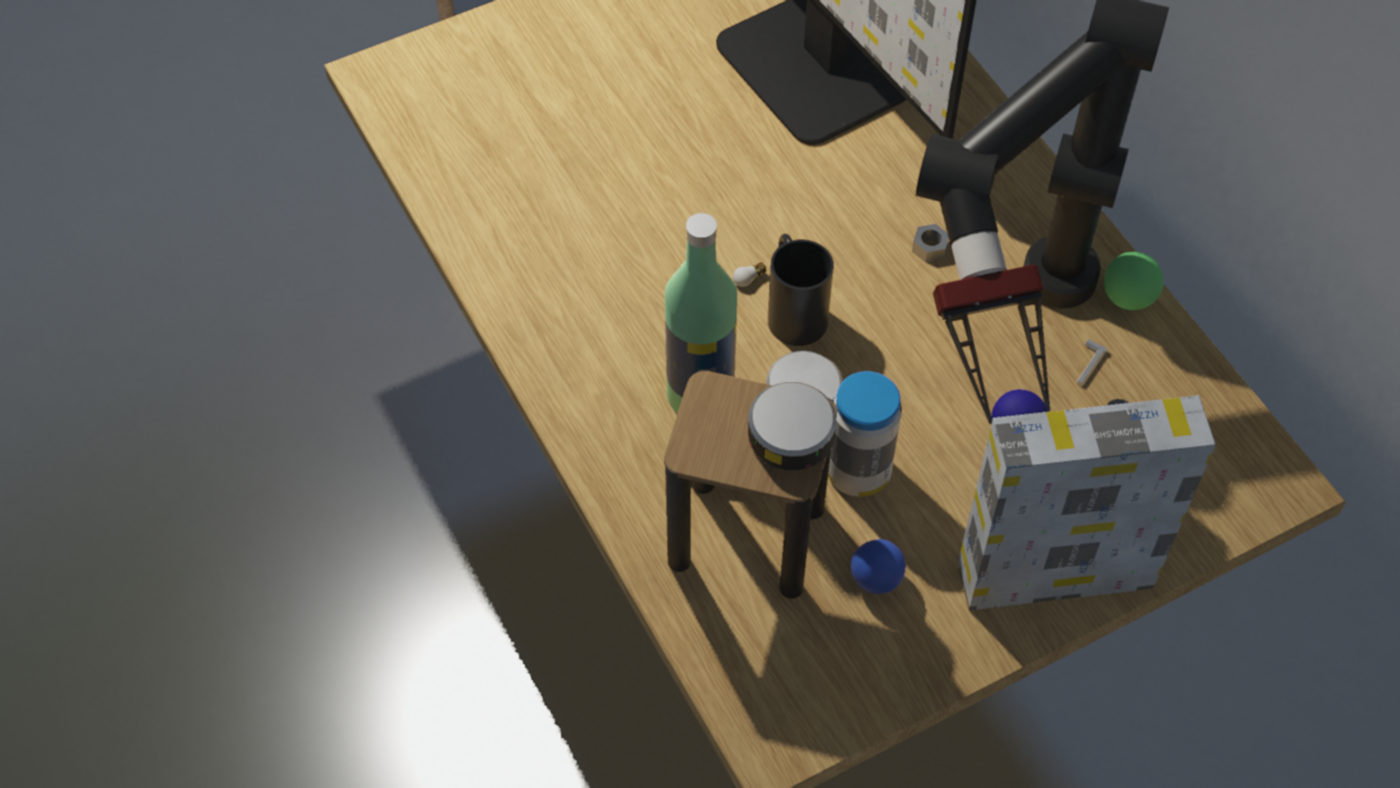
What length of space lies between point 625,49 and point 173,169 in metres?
1.054

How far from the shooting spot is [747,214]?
7.431 feet

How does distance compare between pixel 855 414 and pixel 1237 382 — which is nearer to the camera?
pixel 855 414

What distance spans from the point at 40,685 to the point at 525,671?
0.668 m

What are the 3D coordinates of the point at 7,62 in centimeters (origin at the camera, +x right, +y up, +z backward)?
(-118.8, 56.9, -325.5)

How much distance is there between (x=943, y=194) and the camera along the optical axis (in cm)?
192.9

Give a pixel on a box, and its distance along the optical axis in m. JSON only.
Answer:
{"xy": [1081, 500], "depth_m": 1.807}

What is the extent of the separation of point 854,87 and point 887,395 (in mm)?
566

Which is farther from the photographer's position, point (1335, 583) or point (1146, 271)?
point (1335, 583)

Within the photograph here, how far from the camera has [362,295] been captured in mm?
2985

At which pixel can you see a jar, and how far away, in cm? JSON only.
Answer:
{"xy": [865, 433], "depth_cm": 194.3}

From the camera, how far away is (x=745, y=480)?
5.994ft

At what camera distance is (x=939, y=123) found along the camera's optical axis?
2.165 metres

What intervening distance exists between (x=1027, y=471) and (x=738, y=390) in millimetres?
306

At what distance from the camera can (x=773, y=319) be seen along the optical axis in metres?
2.144

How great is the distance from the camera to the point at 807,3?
233.4 cm

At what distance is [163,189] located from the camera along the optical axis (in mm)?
3102

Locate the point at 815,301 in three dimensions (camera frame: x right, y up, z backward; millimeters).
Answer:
(127, 102, -2094)

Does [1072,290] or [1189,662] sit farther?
[1189,662]
